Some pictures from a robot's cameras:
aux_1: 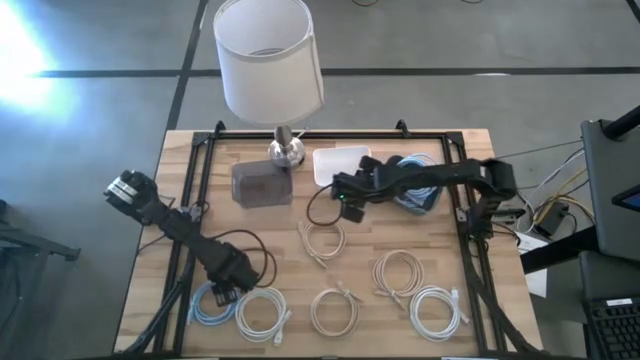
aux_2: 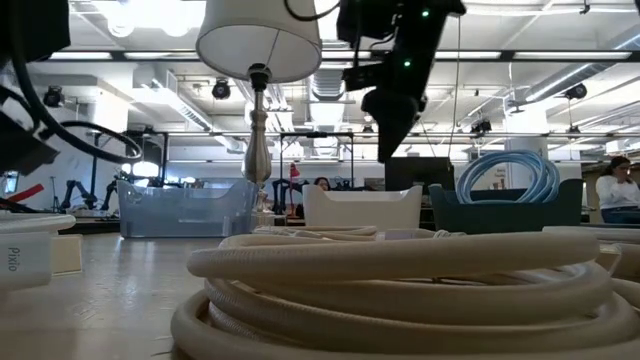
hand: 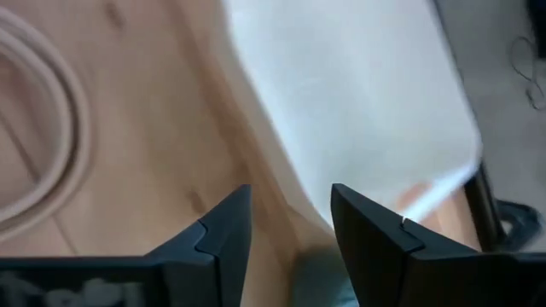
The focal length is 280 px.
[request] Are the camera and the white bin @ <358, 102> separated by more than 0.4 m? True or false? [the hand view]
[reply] False.
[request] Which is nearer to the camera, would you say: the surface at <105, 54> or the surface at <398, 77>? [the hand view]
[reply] surface at <105, 54>
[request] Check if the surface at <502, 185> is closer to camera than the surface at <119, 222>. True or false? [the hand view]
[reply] False.
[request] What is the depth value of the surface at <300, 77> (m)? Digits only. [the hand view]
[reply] 0.243
